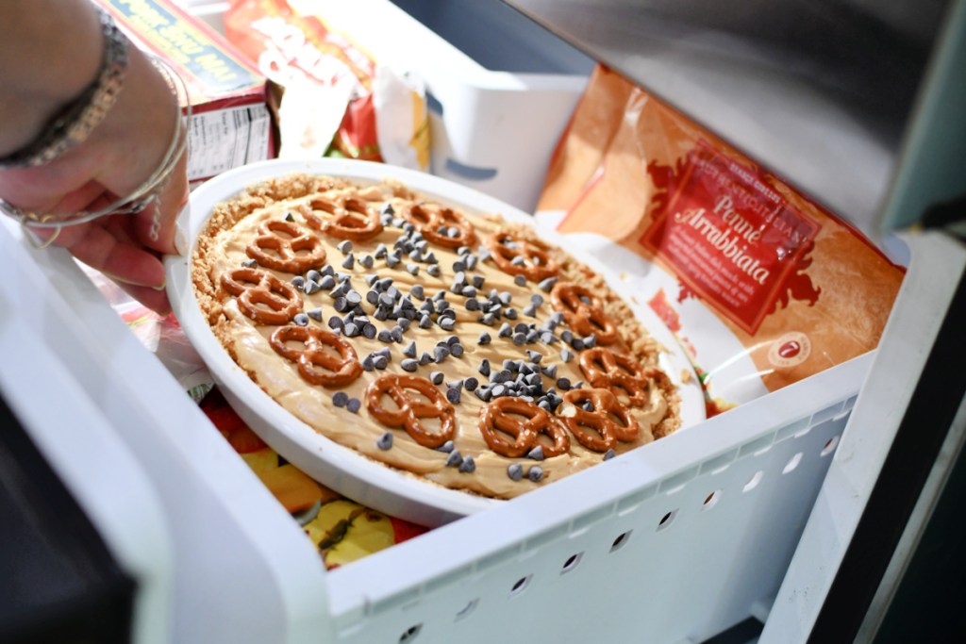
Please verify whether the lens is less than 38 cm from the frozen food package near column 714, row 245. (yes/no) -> no
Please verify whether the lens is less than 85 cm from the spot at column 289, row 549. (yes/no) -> yes
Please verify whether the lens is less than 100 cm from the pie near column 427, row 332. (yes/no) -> yes
